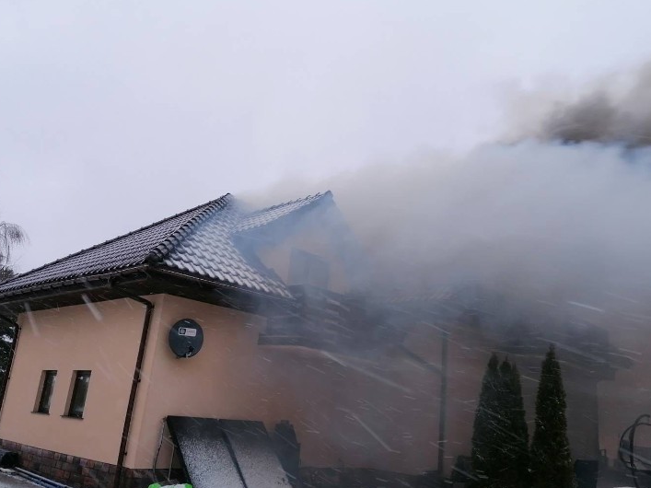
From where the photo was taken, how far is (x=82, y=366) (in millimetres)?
8536

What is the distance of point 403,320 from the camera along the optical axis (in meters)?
10.1

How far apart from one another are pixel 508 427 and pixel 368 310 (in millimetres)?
3553

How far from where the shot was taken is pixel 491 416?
23.8ft

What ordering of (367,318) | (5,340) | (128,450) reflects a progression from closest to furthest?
(128,450)
(367,318)
(5,340)

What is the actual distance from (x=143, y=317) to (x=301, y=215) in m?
3.71

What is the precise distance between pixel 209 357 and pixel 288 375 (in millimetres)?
1778

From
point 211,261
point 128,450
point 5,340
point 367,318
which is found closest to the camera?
point 128,450

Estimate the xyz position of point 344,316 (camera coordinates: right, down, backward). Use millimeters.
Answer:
(350, 1309, -9429)

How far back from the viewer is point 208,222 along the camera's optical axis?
996 cm

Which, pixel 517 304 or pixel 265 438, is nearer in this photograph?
pixel 265 438

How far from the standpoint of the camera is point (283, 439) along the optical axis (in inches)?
332

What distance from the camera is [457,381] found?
991 centimetres

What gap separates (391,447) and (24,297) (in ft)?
24.3

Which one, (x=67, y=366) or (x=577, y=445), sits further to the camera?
(x=577, y=445)

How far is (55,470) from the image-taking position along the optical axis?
804cm

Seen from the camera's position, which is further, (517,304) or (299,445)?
(517,304)

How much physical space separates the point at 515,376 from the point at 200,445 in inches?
178

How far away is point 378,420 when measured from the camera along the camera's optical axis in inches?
395

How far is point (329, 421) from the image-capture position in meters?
9.62

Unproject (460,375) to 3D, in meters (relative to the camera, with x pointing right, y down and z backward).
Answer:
(2.60, 2.53, -9.98)

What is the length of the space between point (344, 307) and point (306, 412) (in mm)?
2005

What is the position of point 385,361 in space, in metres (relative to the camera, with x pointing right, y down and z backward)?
(1.17, 2.29, -10.14)
